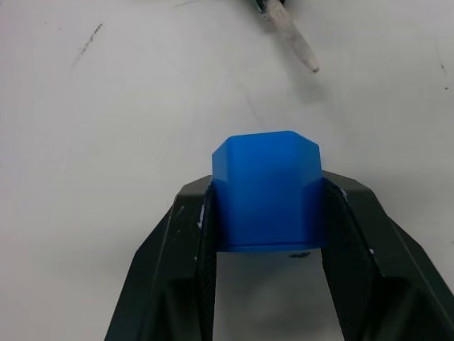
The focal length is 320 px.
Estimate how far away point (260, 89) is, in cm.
11.6
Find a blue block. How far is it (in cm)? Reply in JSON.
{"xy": [268, 174], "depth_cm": 7.9}
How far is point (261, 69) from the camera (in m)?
0.118
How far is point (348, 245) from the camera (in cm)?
6.9
